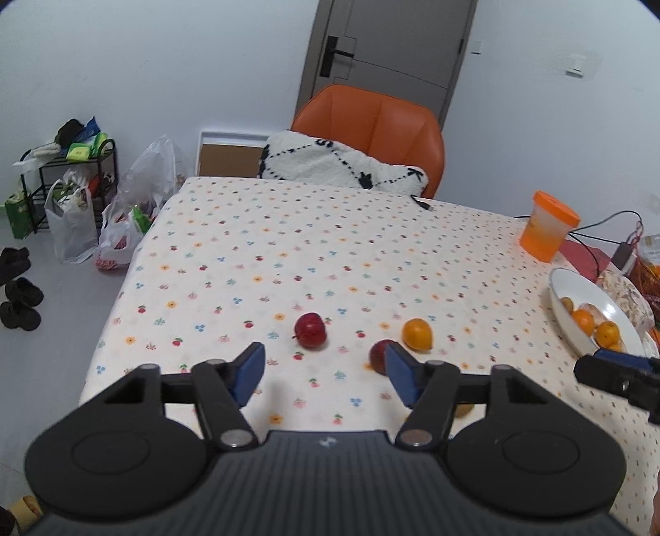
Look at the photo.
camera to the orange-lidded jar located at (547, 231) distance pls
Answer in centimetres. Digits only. 43.5
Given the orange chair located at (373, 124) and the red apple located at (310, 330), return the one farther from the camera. orange chair
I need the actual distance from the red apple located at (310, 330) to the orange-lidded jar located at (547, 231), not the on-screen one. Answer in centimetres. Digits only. 46.9
